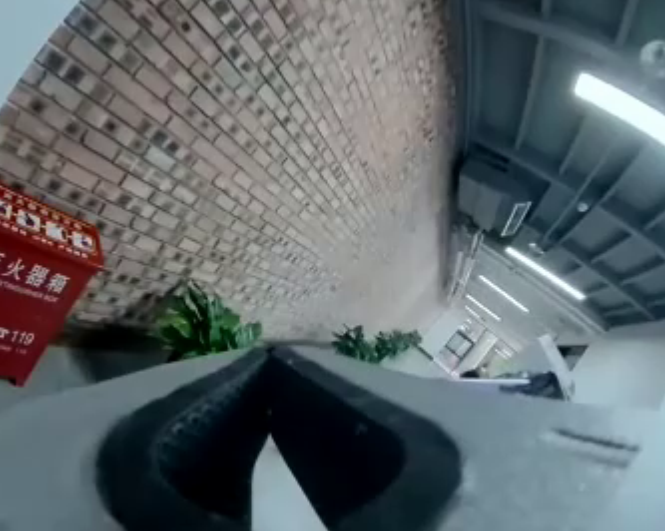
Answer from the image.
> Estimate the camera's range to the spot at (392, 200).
257.5 centimetres or so.
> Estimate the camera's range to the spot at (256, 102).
97.1 centimetres or so.
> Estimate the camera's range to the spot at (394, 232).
314.1 centimetres or so.
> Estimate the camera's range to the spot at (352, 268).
283.4 centimetres or so.
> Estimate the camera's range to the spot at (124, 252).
95.0 centimetres or so.
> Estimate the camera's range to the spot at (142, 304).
118.7 centimetres or so.
